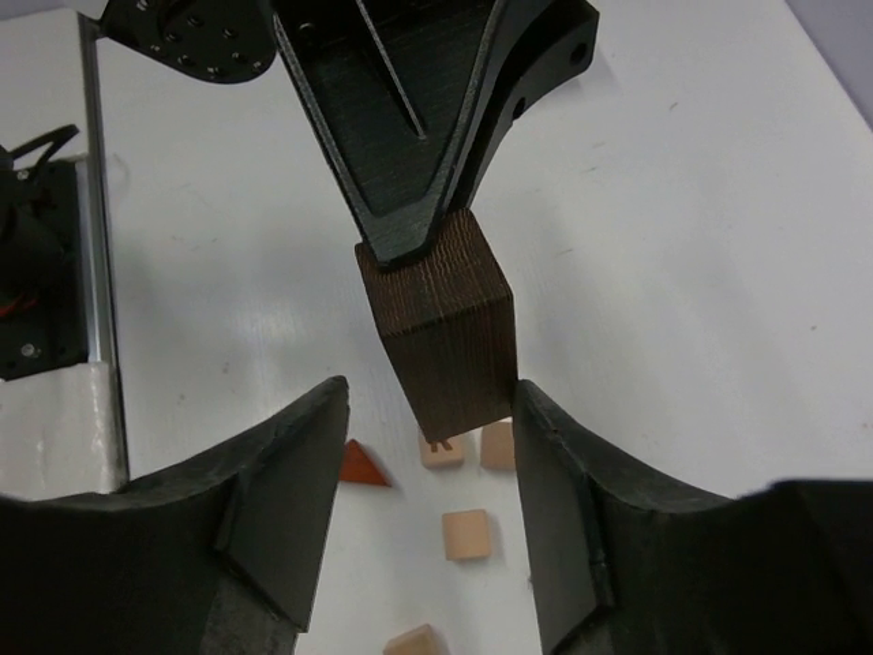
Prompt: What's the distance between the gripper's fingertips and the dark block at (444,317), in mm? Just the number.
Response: 43

